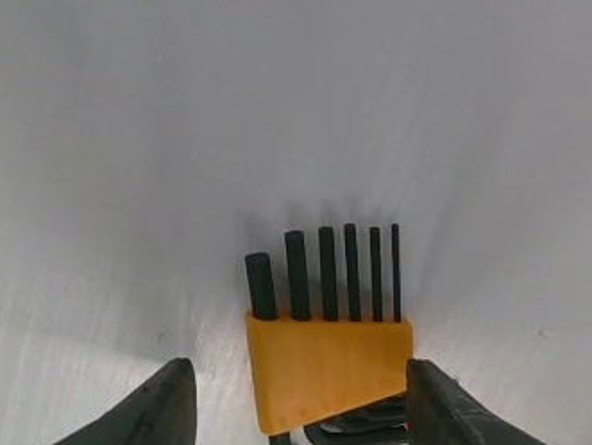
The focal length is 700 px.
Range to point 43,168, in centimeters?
13.9 centimeters
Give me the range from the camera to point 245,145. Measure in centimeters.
14.0 centimeters
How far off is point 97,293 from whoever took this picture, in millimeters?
148 millimeters
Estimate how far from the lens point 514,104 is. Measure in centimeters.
14.1 centimeters
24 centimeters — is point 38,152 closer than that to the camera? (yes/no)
yes
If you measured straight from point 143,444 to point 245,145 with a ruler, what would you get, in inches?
2.5 inches
